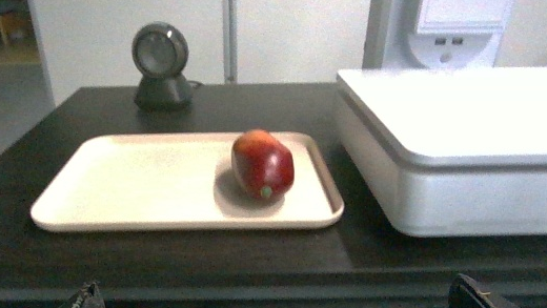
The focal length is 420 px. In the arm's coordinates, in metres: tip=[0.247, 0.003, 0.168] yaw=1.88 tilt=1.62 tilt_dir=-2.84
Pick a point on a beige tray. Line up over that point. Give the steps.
Beige tray: pixel (132, 182)
Spot straight below the gripper: below the picture
Gap right in the picture ≈ -0.122 m
Gap up in the picture ≈ 0.358 m
Picture right, in the arm's axes = (cos(yaw), sin(yaw)) = (cos(1.88), sin(1.88)) = (-0.304, 0.953)
Picture up, in the arm's axes = (-sin(yaw), cos(yaw)) = (-0.953, -0.304)
Move = gap right * picture right + gap up * picture up = -0.122 * (-0.304, 0.953) + 0.358 * (-0.953, -0.304) = (-0.304, -0.225) m
New position = tip + move = (0.247, 0.003) + (-0.304, -0.225) = (-0.057, -0.222) m
Distance to move = sqrt((-0.304)^2 + (-0.225)^2) = 0.378 m
Lined up already (within 0.02 m)? 0.378 >= 0.02, so no
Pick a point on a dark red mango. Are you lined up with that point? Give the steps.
Dark red mango: pixel (262, 164)
Spot straight below the gripper: below the picture
Gap right in the picture ≈ 0.020 m
Gap up in the picture ≈ 0.295 m
Picture right, in the arm's axes = (cos(yaw), sin(yaw)) = (cos(1.88), sin(1.88)) = (-0.304, 0.953)
Picture up, in the arm's axes = (-sin(yaw), cos(yaw)) = (-0.953, -0.304)
Move = gap right * picture right + gap up * picture up = 0.020 * (-0.304, 0.953) + 0.295 * (-0.953, -0.304) = (-0.287, -0.071) m
New position = tip + move = (0.247, 0.003) + (-0.287, -0.071) = (-0.040, -0.068) m
Distance to move = sqrt((-0.287)^2 + (-0.071)^2) = 0.296 m
Lined up (within 0.02 m)? 0.296 >= 0.02, so no
